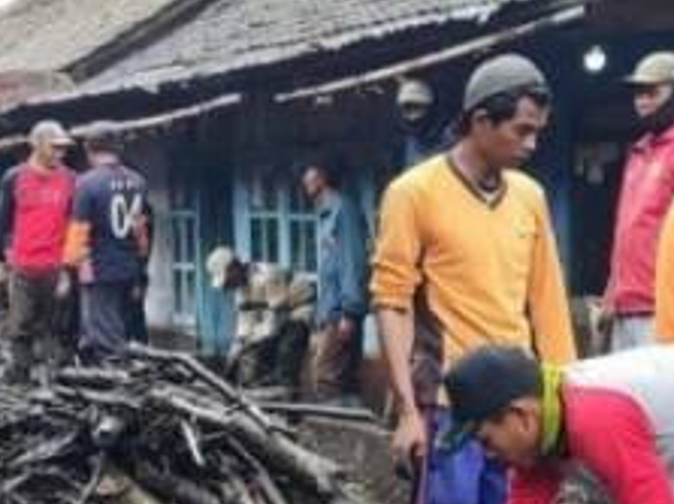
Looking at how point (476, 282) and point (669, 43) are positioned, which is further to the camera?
point (669, 43)

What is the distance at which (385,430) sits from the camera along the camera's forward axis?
28.1ft

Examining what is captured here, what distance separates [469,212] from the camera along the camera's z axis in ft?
16.3

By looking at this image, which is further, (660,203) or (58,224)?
(58,224)

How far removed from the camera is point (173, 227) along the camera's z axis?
1610 cm

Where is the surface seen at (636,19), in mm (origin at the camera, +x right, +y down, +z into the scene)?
(1659, -1292, 8576)

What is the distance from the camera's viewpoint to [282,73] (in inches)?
480

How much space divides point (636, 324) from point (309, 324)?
5349mm

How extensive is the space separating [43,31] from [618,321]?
2031 cm

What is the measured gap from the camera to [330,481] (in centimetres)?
707

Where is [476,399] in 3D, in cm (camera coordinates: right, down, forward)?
(35, 37, 372)

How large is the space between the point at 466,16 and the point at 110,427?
393 centimetres

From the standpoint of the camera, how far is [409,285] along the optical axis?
16.5 feet

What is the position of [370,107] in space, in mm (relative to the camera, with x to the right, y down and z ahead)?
(248, -1127, 11701)

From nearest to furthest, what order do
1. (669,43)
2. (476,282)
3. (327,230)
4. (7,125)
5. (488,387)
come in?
(488,387) → (476,282) → (669,43) → (327,230) → (7,125)

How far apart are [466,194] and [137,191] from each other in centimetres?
660

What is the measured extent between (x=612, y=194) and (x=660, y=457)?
619 cm

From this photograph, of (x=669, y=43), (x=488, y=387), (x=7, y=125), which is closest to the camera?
(x=488, y=387)

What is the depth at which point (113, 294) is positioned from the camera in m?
11.3

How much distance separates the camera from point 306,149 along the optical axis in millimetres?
12898

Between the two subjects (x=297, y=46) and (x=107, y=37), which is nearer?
(x=297, y=46)

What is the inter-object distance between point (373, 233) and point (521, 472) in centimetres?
774

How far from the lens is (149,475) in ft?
22.0
